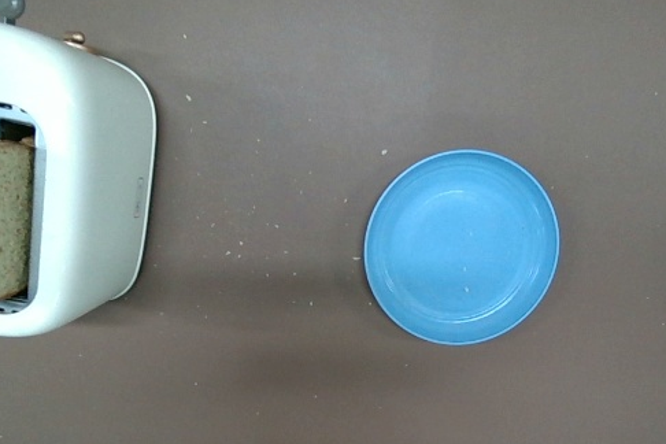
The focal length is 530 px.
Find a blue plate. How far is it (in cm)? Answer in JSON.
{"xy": [462, 233], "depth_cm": 54.7}
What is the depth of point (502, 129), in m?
0.530
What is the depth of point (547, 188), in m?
0.547
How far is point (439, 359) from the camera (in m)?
0.589
